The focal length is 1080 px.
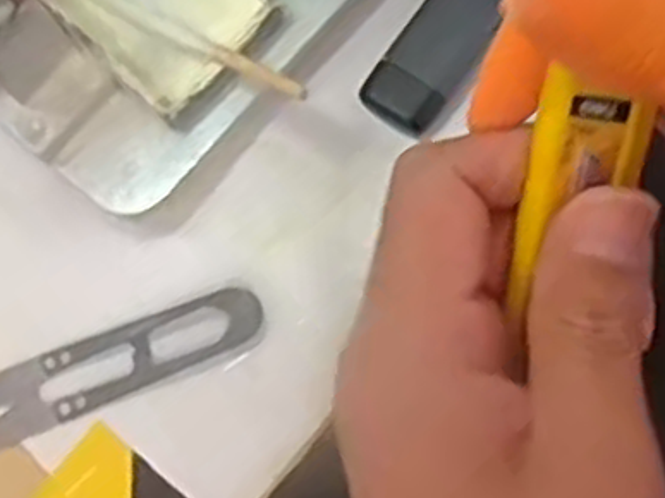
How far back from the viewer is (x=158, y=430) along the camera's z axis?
1.160 feet

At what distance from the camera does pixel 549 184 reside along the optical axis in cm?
23.8

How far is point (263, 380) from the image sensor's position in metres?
0.355

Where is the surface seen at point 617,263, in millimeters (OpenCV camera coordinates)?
(62, 3, 232)

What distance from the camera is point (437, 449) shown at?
22.2cm

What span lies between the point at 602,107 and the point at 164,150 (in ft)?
0.551

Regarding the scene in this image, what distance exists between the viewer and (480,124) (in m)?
0.244

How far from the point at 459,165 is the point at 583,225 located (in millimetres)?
30

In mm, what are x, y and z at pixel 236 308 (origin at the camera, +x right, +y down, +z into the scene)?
(-29, 18, 350)

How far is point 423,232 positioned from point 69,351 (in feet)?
0.546

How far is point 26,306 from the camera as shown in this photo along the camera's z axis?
14.44 inches

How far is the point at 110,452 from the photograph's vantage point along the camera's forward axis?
0.354 m

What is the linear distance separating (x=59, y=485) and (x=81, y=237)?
78mm

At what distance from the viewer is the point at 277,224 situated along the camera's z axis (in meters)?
0.366

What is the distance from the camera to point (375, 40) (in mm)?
374

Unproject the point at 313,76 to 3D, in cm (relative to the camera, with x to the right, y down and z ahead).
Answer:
(-0.6, -6.0, 37.5)

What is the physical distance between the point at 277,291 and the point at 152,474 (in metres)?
0.067

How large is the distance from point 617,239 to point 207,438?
167mm
